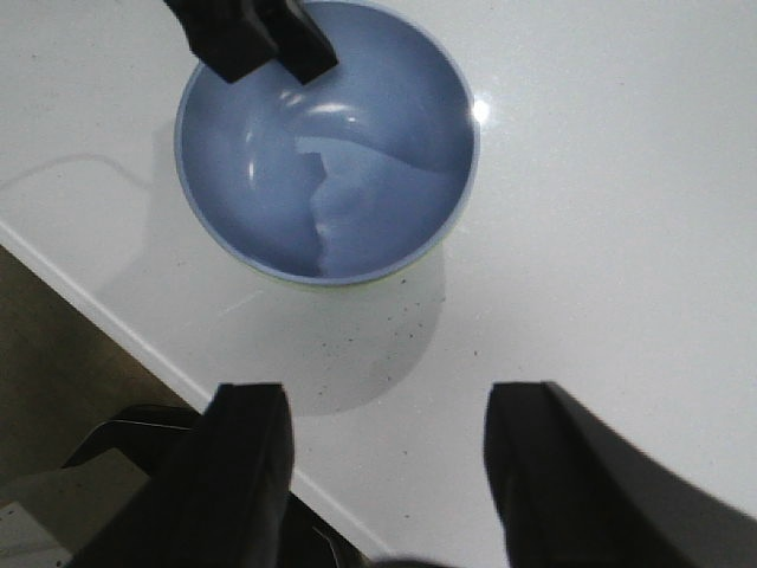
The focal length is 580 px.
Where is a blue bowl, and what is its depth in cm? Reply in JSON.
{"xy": [327, 182], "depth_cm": 31.8}
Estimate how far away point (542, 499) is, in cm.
8.2
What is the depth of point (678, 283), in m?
0.317
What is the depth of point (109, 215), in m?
0.335
